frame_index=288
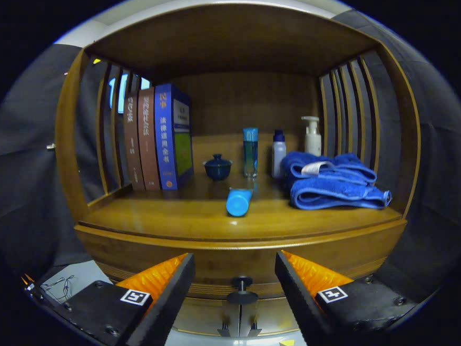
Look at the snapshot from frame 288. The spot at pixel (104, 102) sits 9.7 inches from the camera.
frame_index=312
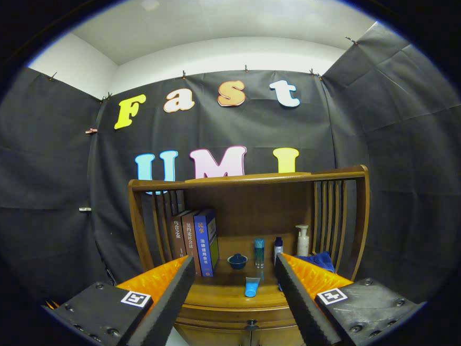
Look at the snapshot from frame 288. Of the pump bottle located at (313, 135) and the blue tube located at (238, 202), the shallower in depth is the blue tube.
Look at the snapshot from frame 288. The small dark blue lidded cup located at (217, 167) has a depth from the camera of 15.6 inches.
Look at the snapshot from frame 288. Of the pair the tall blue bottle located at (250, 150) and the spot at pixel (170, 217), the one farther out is the tall blue bottle located at (250, 150).
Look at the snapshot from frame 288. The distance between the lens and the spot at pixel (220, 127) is 19.5 inches.
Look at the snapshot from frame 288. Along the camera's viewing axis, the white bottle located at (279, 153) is 15.7 inches out.
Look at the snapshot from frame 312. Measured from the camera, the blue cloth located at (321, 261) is 16.5 inches away.
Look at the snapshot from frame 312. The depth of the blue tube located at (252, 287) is 15.6 inches.
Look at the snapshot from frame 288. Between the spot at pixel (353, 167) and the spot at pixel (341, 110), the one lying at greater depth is the spot at pixel (341, 110).
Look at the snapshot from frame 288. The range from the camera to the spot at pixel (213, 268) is 6.6 inches.
